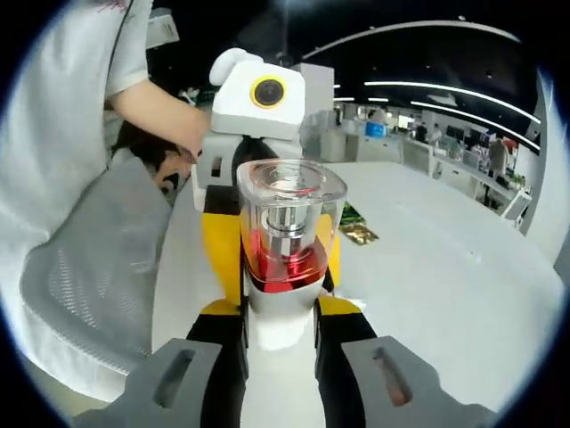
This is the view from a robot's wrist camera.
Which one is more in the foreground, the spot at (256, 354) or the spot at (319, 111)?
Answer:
Pretty sure it's the spot at (256, 354).
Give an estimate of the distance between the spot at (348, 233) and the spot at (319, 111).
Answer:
Just about 438.4 centimetres.
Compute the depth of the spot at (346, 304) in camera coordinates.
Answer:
Close to 9.3 centimetres.
